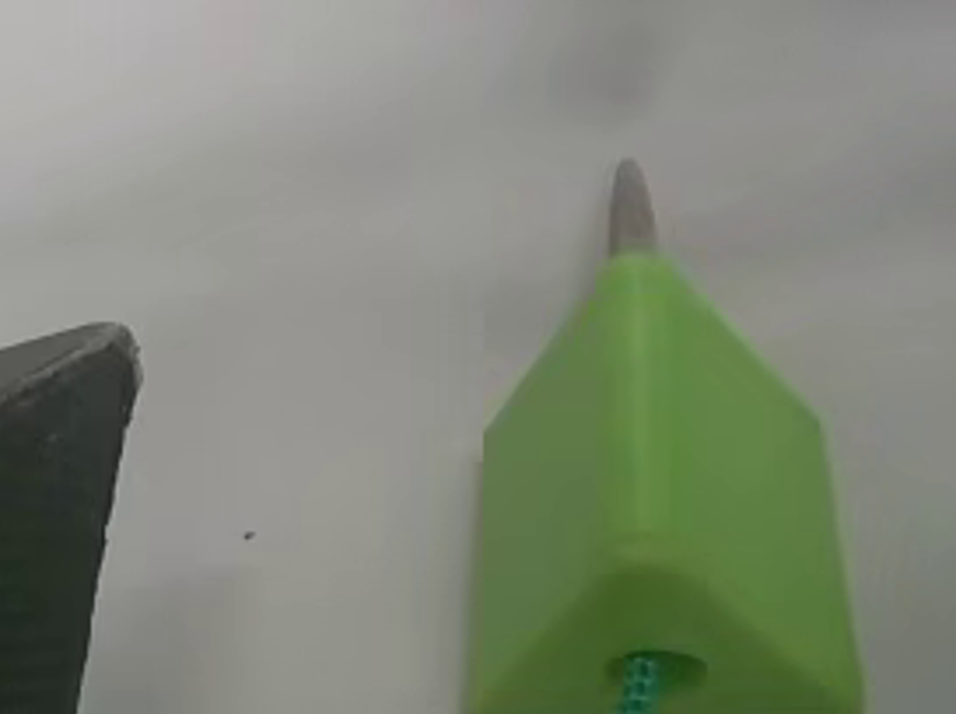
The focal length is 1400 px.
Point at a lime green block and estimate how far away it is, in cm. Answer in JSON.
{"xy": [663, 512], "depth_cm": 9.8}
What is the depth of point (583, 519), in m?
0.102
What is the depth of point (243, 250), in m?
0.155
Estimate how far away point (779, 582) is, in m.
0.105
